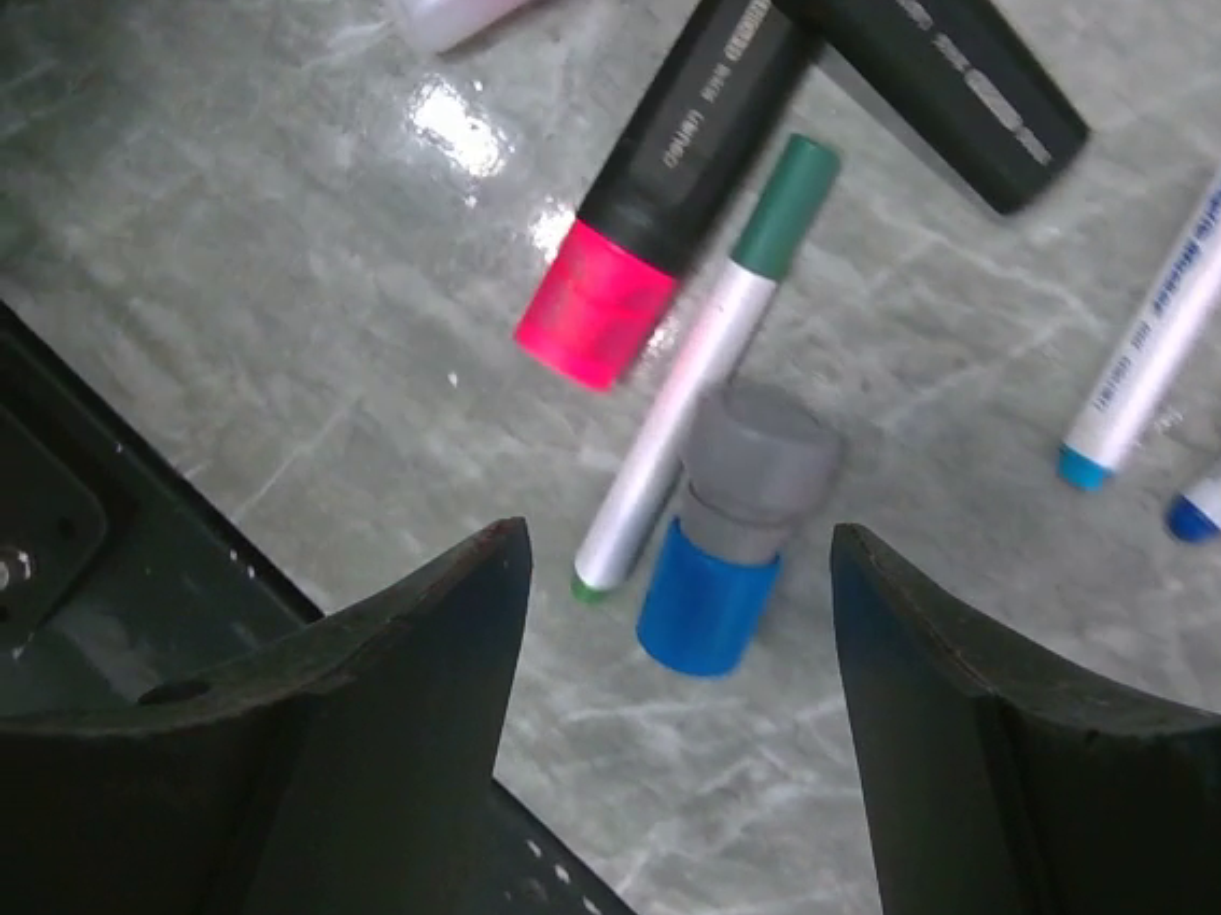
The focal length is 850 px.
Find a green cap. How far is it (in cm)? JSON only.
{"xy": [806, 173], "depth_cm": 18.2}
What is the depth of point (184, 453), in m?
0.236
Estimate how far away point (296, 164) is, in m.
0.209
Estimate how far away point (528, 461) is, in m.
0.218
